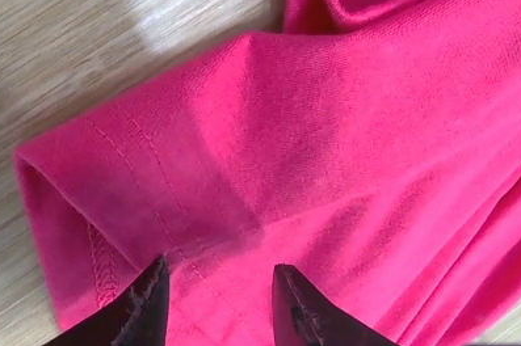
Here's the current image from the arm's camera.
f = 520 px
Question: How far in front of the end effector tip, along its axis, is the cloth located at (441, 121)?
Answer: 2.2 centimeters.

Question: Where's the cloth located at (441, 121) relative to the claw, left or right?
Answer: Right.

